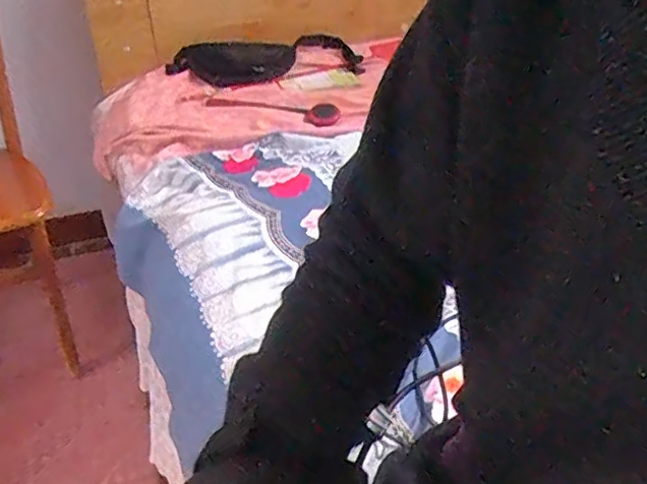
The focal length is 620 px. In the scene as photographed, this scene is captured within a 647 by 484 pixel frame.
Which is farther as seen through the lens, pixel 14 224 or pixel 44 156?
pixel 44 156

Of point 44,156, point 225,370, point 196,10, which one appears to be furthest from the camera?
point 44,156

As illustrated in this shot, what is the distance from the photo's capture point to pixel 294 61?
4.947ft

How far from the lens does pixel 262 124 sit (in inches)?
52.05

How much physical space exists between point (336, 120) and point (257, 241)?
1.558 ft

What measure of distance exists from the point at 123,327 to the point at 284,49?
2.559ft

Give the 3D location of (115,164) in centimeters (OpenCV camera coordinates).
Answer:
(-41.5, -15.5, 124.8)

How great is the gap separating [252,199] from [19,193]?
29.84 inches

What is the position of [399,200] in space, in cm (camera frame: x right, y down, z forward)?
(4.4, -2.4, 36.3)

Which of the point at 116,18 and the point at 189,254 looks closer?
the point at 189,254

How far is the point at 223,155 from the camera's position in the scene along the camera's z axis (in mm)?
1186

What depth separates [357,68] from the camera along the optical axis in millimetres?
1585

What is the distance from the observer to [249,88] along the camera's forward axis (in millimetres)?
1437

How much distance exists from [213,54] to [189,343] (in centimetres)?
86.9

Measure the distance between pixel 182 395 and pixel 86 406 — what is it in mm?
685

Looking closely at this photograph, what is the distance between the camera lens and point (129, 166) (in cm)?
121.6

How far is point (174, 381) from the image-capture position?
0.790 meters

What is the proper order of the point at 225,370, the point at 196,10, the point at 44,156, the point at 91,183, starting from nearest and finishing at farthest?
1. the point at 225,370
2. the point at 196,10
3. the point at 44,156
4. the point at 91,183

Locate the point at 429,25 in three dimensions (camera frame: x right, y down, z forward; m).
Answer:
(0.059, -0.119, 0.345)

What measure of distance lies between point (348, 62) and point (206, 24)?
0.360m

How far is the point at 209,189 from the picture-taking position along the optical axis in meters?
1.084

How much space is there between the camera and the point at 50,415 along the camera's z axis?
1297 millimetres
